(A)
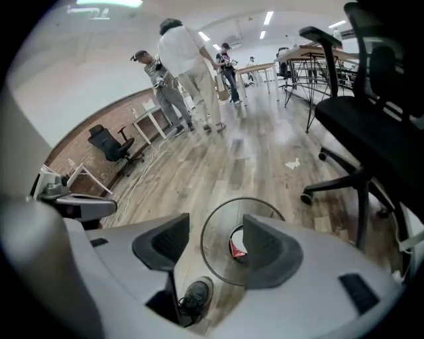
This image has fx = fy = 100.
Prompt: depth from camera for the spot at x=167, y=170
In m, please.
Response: 1.099

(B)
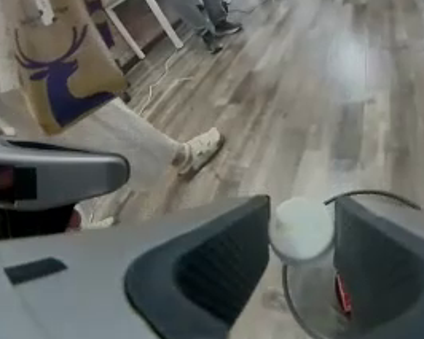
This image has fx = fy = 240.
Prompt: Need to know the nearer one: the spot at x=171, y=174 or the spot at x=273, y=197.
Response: spot at x=273, y=197

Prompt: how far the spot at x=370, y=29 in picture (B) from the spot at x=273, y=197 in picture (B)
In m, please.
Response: 0.993

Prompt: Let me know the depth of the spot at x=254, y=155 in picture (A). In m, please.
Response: 0.781

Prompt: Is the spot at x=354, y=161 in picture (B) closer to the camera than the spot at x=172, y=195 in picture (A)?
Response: Yes

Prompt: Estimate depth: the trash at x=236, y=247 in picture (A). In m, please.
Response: 0.367

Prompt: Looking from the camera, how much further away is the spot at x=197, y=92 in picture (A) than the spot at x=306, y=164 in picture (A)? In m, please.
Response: 0.579

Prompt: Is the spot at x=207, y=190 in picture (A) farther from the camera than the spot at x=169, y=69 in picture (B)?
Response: No

